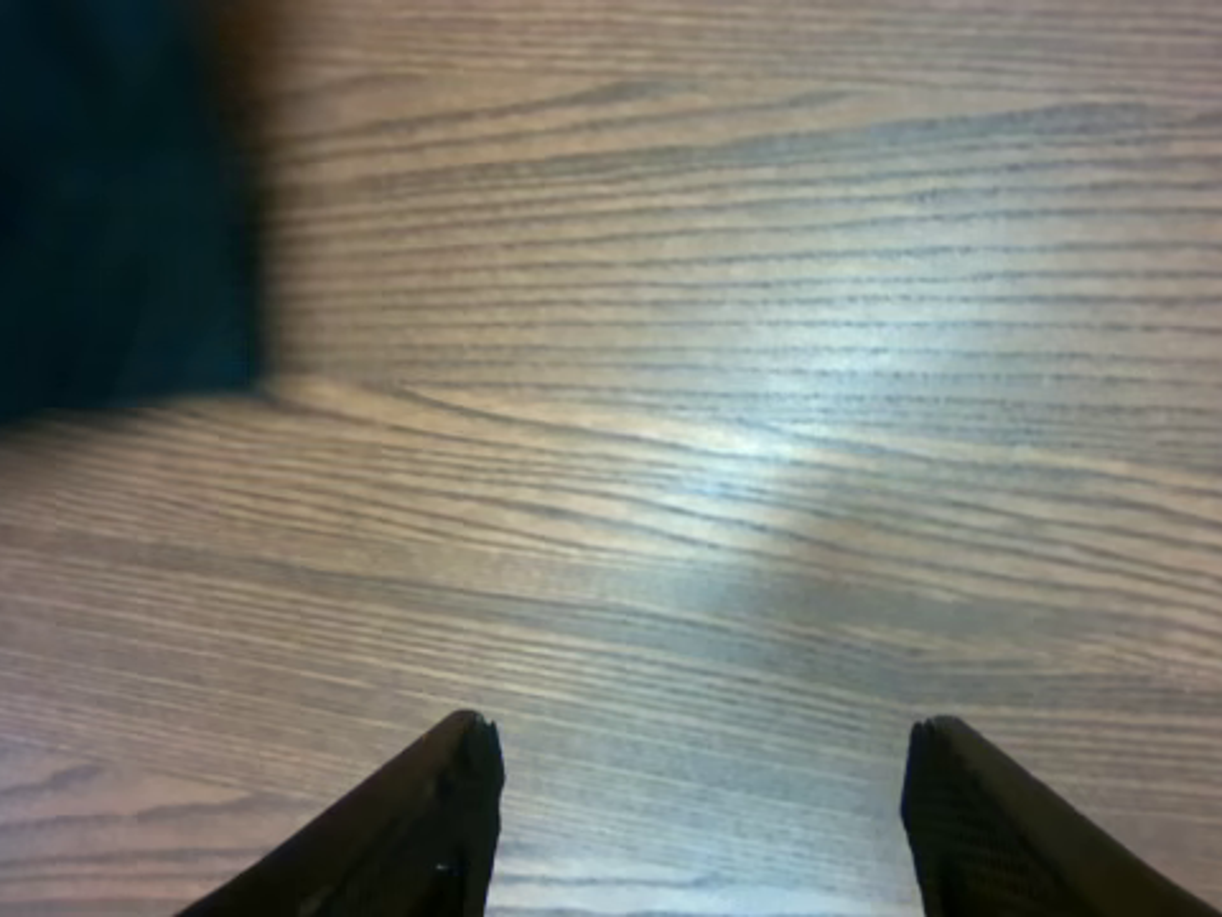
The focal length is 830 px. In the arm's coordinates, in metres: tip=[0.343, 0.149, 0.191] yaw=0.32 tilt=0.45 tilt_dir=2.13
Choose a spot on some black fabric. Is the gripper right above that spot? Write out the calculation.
Black fabric: pixel (72, 202)
Where the gripper would land: (767, 556)
Offset right in the image ≈ -0.283 m
Offset up in the image ≈ 0.137 m
Image right, in the arm's axes = (cos(yaw), sin(yaw)) = (cos(0.32), sin(0.32)) = (0.949, 0.315)
Image up, in the arm's axes = (-sin(yaw), cos(yaw)) = (-0.315, 0.949)
Move = offset right * image right + offset up * image up = -0.283 * (0.949, 0.315) + 0.137 * (-0.315, 0.949) = (-0.312, 0.041) m
Goal = tip + move = (0.343, 0.149) + (-0.312, 0.041) = (0.031, 0.190) m
Distance to move = sqrt((-0.312)^2 + 0.041^2) = 0.315 m
Lined up (within 0.02 m)? 0.315 >= 0.02, so no
